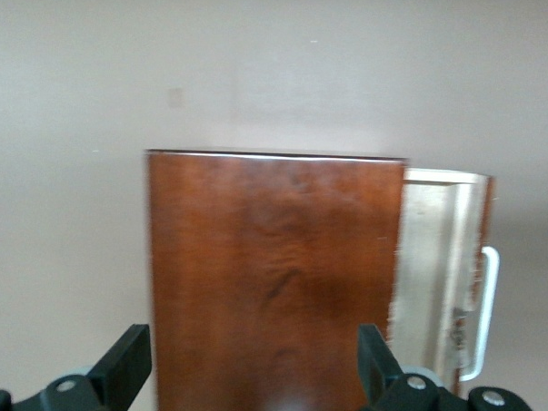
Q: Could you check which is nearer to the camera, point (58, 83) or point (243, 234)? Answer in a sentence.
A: Of point (58, 83) and point (243, 234), nearest the camera position is point (243, 234).
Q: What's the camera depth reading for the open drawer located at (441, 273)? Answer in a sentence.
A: The image puts the open drawer located at (441, 273) at a depth of 39.0 centimetres.
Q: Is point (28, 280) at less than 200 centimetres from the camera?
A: yes
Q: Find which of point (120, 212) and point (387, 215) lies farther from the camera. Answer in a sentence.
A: Depth comparison of point (120, 212) and point (387, 215): the farther is point (120, 212).
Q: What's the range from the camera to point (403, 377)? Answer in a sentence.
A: In this image, the depth of point (403, 377) is roughly 11.2 centimetres.
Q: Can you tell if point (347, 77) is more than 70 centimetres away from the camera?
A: no
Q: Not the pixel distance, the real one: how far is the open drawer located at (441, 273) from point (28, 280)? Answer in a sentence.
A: The segment joining the open drawer located at (441, 273) and point (28, 280) has a length of 69.6 centimetres.
